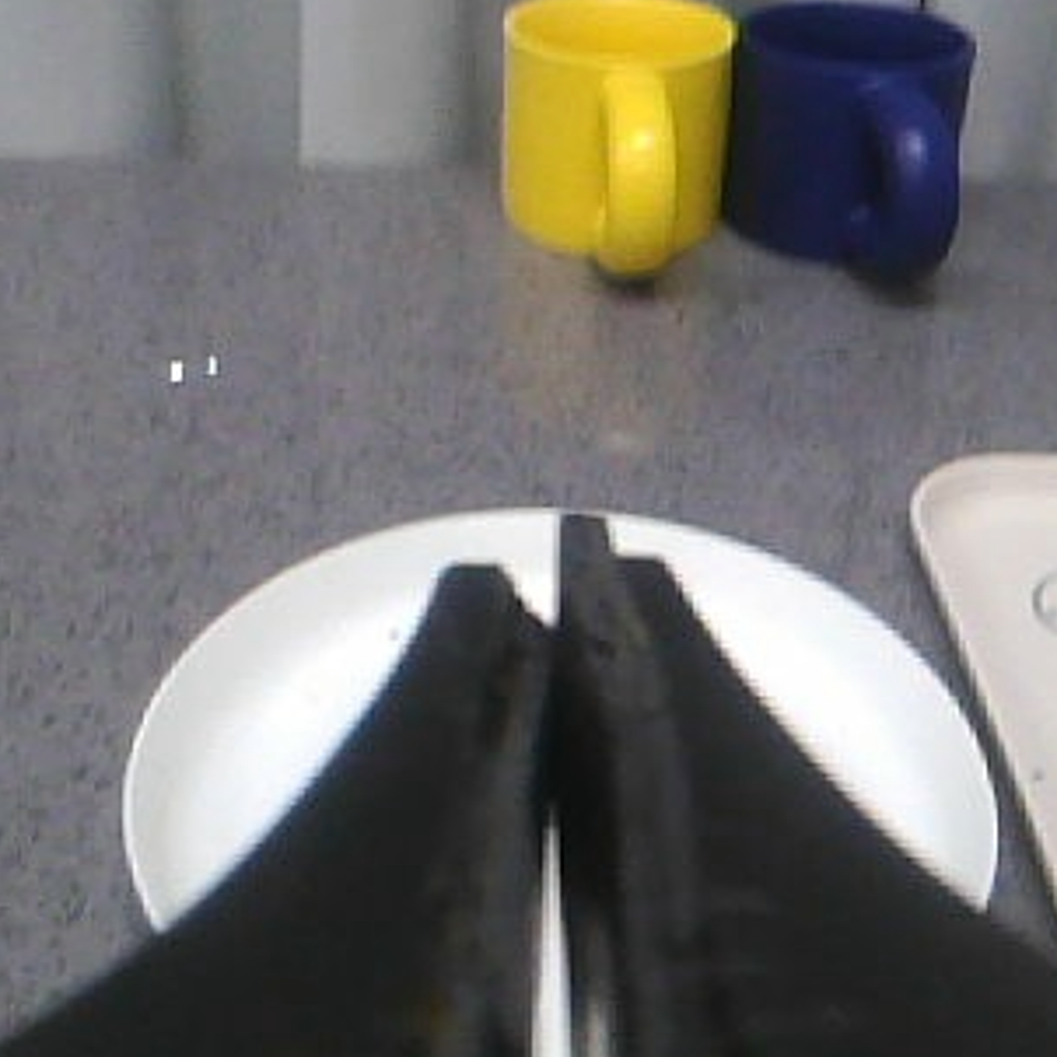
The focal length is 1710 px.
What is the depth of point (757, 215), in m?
0.658
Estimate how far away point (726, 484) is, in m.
0.510
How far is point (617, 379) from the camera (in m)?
0.564
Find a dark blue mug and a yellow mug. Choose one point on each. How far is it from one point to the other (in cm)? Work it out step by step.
Dark blue mug: at (848, 96), depth ~ 61.2 cm
Yellow mug: at (617, 71), depth ~ 61.4 cm
Difference across the image ~ 8.3 cm
Depth difference = 61.4 - 61.2 = 0.2 cm
Straight-line distance = sqrt(difference across the image**2 + depth difference**2) = sqrt(8.3**2 + 0.2**2) = 8.3 cm
